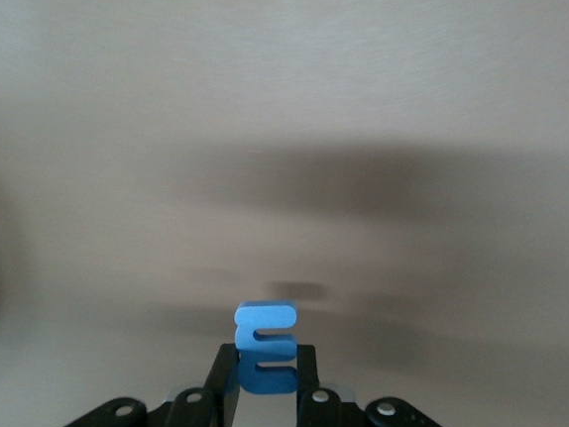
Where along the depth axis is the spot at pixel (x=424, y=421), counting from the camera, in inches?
Its depth is about 4.0 in.
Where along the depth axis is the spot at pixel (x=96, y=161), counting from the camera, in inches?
Its depth is about 7.5 in.
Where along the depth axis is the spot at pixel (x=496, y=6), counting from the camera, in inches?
Its depth is about 5.6 in.
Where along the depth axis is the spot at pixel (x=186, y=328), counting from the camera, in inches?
Its depth is about 8.1 in.
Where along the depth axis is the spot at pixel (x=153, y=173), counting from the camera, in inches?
Its depth is about 7.3 in.
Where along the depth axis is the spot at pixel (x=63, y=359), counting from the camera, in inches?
Its depth is about 9.0 in.
